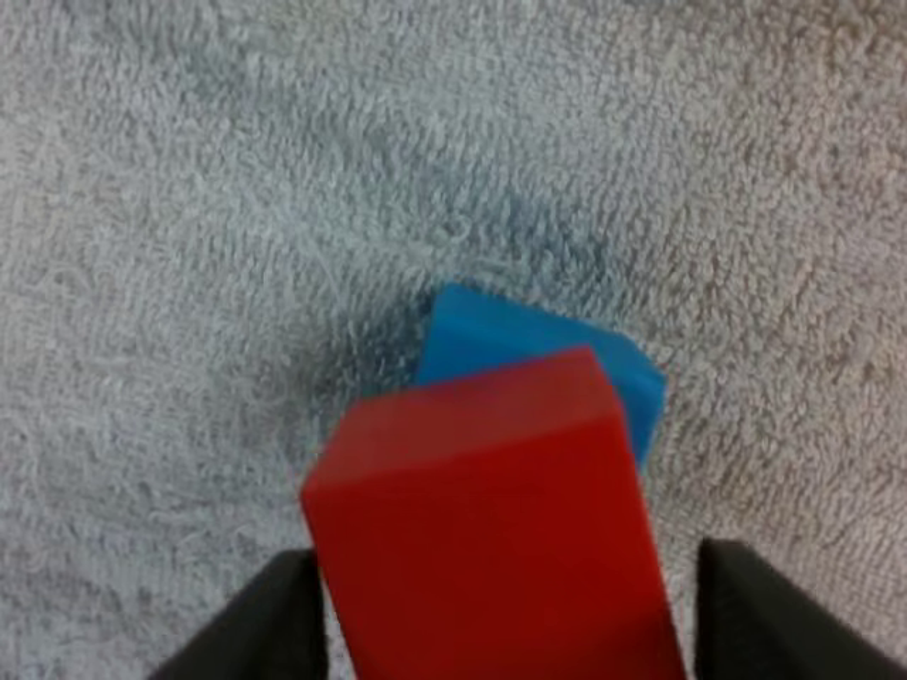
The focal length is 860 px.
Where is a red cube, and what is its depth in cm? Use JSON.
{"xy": [474, 503], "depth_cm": 10.5}
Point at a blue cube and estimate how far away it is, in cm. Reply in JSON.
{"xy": [479, 332], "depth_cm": 13.9}
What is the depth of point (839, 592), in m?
0.19
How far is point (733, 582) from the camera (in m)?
0.10
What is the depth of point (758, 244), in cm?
17.1
